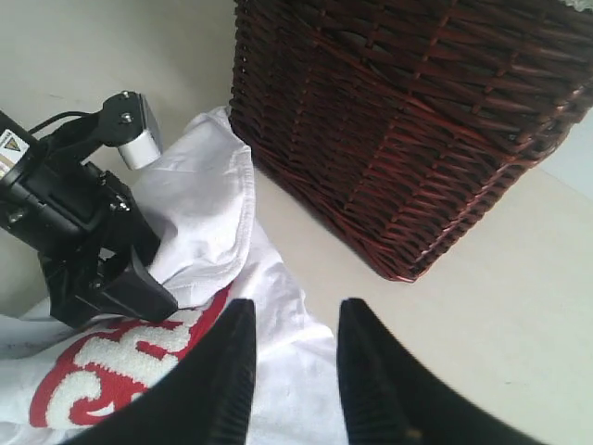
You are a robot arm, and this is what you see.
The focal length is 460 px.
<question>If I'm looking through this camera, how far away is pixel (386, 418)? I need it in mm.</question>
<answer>about 70 millimetres</answer>
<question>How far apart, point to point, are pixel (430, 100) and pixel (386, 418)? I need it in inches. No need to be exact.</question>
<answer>about 11 inches</answer>
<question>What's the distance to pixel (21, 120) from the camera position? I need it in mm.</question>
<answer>about 494 millimetres</answer>
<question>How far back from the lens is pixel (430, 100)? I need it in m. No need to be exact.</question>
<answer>about 0.32 metres</answer>
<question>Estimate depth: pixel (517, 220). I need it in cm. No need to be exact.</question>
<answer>about 56 centimetres</answer>
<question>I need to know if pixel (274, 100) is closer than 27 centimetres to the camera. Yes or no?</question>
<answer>no</answer>
